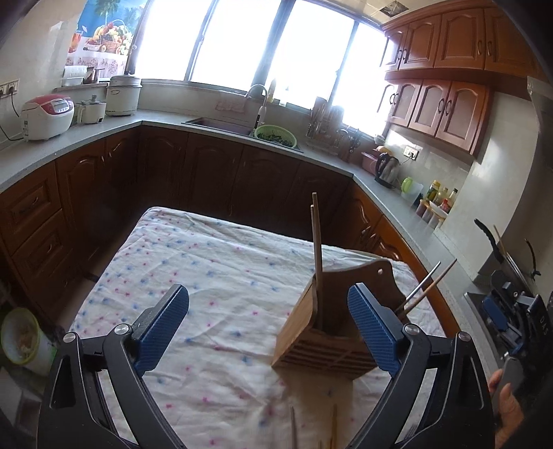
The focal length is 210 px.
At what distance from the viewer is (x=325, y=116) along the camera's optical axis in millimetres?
1441

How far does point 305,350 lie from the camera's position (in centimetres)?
21.6

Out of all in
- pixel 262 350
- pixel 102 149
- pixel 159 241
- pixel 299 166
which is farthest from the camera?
pixel 299 166

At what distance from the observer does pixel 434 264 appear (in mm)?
565

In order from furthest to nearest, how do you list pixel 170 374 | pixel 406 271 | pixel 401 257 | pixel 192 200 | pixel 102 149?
pixel 192 200, pixel 102 149, pixel 401 257, pixel 406 271, pixel 170 374

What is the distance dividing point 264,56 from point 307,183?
1.27m

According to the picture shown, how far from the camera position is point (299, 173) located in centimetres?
128.6

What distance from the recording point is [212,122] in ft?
4.92

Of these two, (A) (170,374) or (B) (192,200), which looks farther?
(B) (192,200)

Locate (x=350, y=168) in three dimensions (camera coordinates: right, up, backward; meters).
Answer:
(0.616, 0.426, -1.424)

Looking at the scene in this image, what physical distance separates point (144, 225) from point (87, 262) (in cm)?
90.2

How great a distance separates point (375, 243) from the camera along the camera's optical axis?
92.0 cm

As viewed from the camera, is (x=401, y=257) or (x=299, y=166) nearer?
(x=401, y=257)

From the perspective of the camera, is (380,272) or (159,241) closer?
(380,272)

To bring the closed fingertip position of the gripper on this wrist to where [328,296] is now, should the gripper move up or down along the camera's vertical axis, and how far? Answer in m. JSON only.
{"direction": "down", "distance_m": 0.050}

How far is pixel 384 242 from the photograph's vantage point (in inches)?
33.76

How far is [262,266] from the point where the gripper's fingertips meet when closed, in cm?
29.9

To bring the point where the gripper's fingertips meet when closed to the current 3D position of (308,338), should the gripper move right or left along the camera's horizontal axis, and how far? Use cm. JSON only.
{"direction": "right", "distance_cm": 4.6}

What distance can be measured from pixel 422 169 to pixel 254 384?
1.68 metres

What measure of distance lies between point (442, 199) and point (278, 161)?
3.522ft

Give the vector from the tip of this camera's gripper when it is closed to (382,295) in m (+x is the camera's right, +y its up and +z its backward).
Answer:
(0.148, -0.053, -0.102)

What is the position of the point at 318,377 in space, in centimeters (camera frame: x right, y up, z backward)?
(7.7, -22.3, -25.1)

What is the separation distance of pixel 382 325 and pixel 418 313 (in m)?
0.52

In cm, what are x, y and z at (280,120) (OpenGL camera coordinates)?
(11.6, 86.3, -157.9)

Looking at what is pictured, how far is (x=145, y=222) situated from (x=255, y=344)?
34.6 centimetres

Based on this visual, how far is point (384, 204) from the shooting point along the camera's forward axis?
92.1 centimetres

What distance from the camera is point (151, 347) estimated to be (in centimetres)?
6.7
